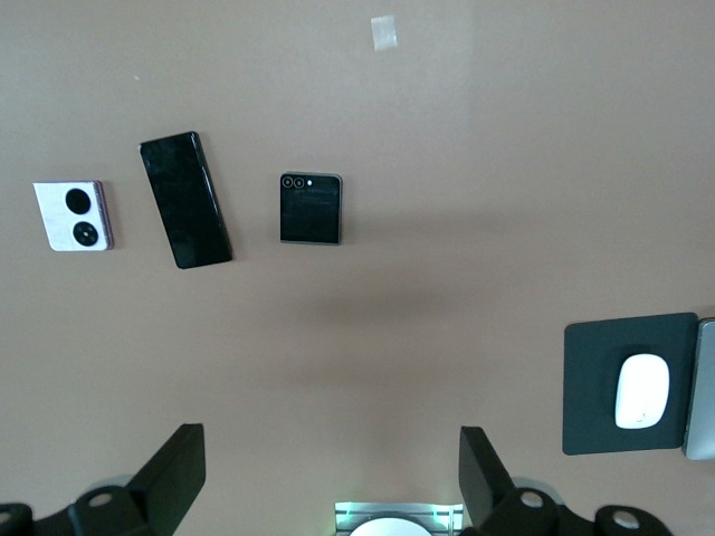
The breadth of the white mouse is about 6.4 centimetres.
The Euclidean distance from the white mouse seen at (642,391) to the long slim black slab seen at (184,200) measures 62.2 centimetres.
